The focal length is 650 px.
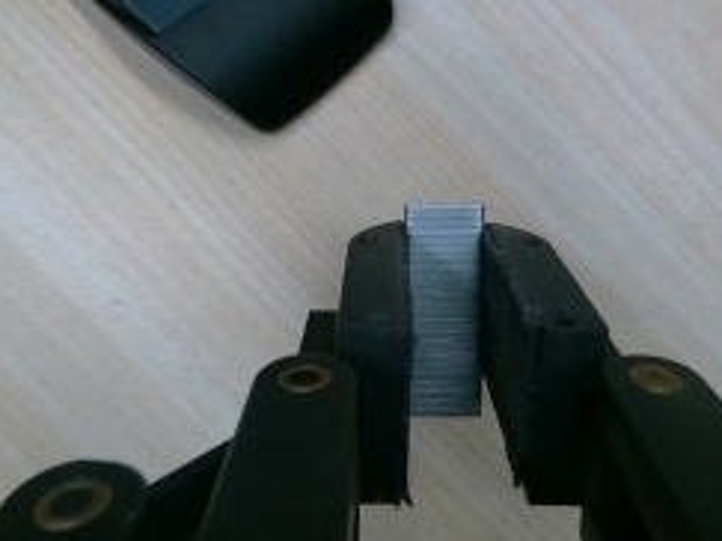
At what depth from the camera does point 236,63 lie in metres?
0.12

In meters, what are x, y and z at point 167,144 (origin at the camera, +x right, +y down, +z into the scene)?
(-0.040, -0.027, 0.136)

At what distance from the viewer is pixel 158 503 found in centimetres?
6.2

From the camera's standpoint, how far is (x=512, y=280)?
0.262 feet

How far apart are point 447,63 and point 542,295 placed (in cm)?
7.4

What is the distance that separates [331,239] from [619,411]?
0.08 metres

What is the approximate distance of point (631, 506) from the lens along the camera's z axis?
0.06 metres

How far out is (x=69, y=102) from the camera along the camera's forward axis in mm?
136

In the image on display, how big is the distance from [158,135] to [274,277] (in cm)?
3.9

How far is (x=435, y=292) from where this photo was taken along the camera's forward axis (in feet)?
0.30

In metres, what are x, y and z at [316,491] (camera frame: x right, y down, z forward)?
(-0.004, 0.018, 0.055)

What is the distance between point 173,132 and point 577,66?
8.7 cm

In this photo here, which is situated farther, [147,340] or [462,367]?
[147,340]

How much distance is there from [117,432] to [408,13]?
4.18 inches

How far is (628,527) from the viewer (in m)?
0.06

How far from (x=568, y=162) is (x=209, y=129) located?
76 mm

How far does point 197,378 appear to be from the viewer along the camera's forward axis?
5.33 inches

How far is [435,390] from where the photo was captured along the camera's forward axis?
0.308 ft

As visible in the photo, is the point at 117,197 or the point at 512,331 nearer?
the point at 512,331

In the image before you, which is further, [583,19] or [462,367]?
[583,19]

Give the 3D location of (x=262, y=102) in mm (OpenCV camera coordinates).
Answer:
(-19, -33, 127)
